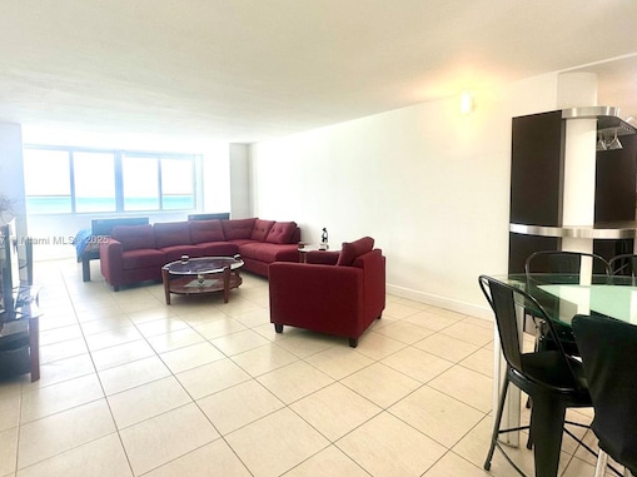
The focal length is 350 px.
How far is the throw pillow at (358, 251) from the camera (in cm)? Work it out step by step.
Endpoints: (336, 264), (372, 237)
Physical size ~ 41.7 cm
Apparent size = sqrt((372 - 336)**2 + (264 - 237)**2) = 45 px
Distance from the camera = focal length * physical size / apparent size = 350 * 41.7 / 45 = 324.3 cm
